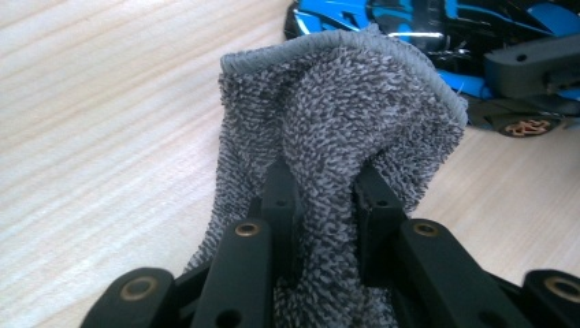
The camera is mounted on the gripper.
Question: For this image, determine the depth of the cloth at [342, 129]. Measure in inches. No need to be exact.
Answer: 3 inches, roughly.

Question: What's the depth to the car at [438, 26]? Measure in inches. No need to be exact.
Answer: It's roughly 5 inches from the lens.

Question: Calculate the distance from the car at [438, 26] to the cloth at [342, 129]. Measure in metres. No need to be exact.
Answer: Close to 0.08 metres.

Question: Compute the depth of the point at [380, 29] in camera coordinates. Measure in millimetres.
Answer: I'd estimate 123 millimetres.

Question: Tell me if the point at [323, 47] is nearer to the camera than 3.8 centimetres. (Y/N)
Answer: N.

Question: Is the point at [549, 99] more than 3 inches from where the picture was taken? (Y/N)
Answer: Y.

